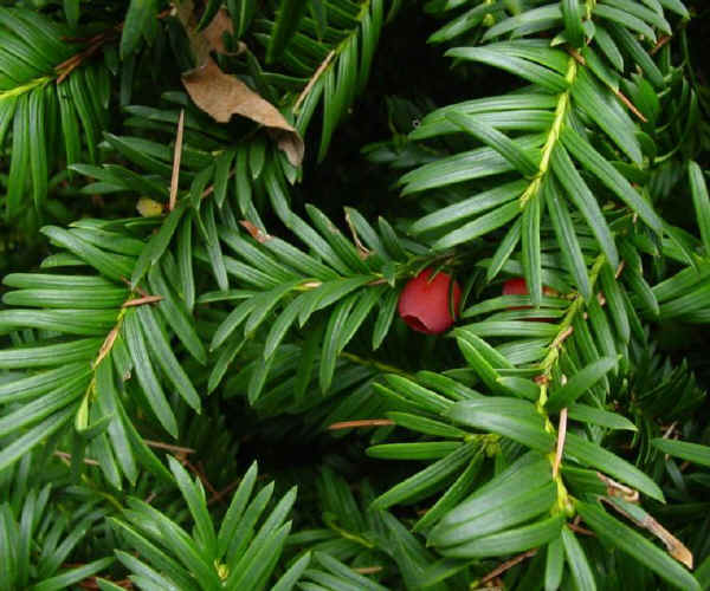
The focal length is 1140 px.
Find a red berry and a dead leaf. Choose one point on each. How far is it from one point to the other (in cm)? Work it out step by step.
Red berry: at (430, 303), depth ≈ 19.5 cm
Dead leaf: at (240, 103), depth ≈ 19.9 cm
Offset in the image plane ≈ 4.8 cm
Depth offset = 19.9 - 19.5 = 0.4 cm
Distance = √(offset in the image plane² + depth offset²) = √(4.8² + 0.4²) = 4.8 cm
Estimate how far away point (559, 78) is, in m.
0.183
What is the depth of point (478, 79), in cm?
24.9
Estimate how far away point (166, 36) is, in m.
0.210
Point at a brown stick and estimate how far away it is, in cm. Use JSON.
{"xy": [176, 161], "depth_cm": 20.2}
